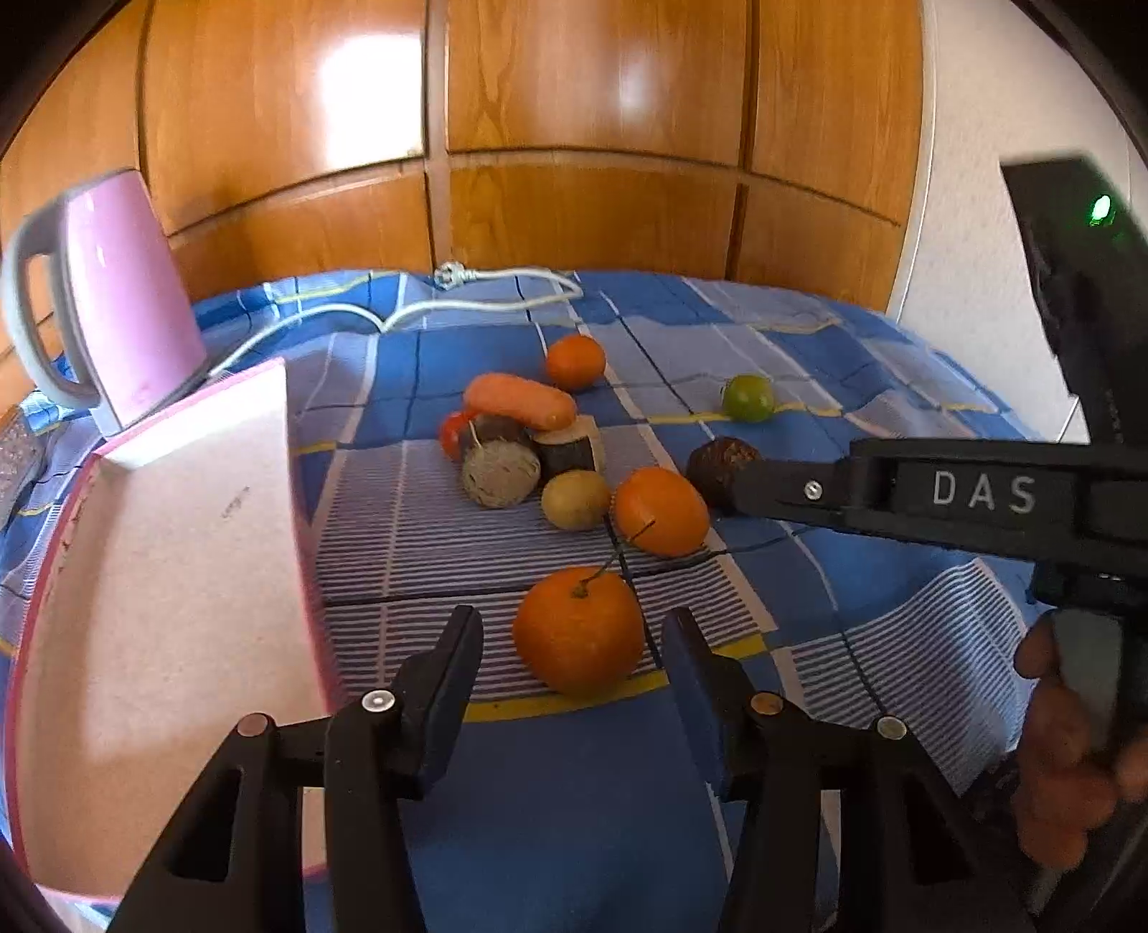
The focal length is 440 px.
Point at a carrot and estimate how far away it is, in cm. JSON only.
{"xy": [519, 401], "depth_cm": 20.1}
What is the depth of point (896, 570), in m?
0.164
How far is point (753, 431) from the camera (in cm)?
25.3
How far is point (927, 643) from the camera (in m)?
0.136
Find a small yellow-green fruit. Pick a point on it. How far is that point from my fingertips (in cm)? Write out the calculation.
Where the fingertips would meet: pixel (569, 614), depth ≈ 13.1 cm
Small yellow-green fruit: pixel (575, 499), depth ≈ 17.6 cm
Forward = object depth − fingertip depth = 17.6 − 13.1 = 4.5 cm
Right of the fingertips ≈ 0.2 cm
Down from the fingertips ≈ -3.5 cm
Total distance = √(forward² + right² + down²) = √(4.5² + 0.2² + (-3.5)²) = 5.7 cm
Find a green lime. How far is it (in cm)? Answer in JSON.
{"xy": [748, 397], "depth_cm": 24.9}
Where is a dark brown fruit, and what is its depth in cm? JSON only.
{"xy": [718, 463], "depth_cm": 19.5}
